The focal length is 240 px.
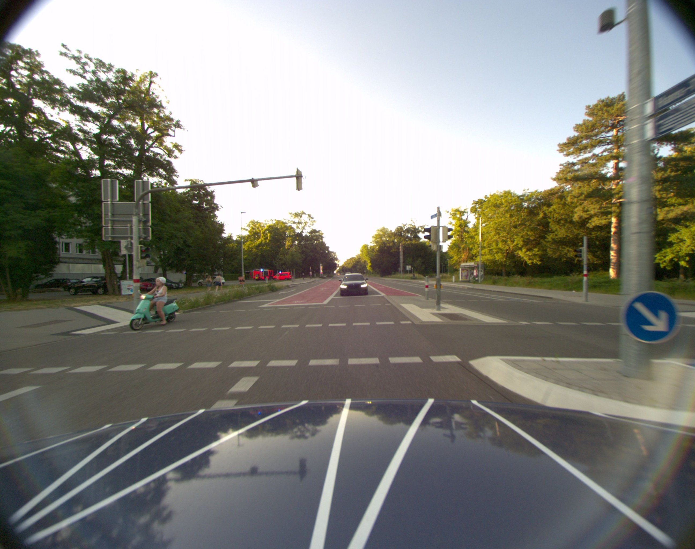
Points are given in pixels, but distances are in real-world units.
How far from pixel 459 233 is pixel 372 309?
210 feet

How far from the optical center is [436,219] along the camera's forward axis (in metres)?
9.18

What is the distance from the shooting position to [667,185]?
2835 centimetres

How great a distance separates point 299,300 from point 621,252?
56212mm

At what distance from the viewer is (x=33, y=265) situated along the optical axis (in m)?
16.1

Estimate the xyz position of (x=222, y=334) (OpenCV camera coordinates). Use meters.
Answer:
(-3.76, 1.70, 7.27)

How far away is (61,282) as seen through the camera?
27.7m

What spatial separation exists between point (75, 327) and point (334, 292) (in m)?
14.6

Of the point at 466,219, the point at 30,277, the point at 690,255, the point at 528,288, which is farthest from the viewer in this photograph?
the point at 466,219

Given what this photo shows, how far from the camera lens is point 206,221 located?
3167 cm

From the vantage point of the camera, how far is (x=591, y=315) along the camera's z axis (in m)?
9.25

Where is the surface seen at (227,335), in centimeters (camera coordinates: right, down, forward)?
(-349, 168, 703)

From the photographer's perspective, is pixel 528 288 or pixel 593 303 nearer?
pixel 593 303

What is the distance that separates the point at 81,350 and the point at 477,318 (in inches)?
452

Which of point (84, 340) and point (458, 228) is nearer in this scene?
point (84, 340)

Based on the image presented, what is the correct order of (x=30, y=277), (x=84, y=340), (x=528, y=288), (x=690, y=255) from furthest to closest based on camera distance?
(x=690, y=255) → (x=528, y=288) → (x=30, y=277) → (x=84, y=340)

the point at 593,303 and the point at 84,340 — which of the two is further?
the point at 593,303

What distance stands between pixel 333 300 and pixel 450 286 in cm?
1906

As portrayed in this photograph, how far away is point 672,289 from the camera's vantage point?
13.3 metres

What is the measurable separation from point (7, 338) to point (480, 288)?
1107 inches

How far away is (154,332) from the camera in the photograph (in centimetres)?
786

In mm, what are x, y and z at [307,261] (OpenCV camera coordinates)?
(-13061, -4979, 76606)

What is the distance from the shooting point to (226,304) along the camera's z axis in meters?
14.9
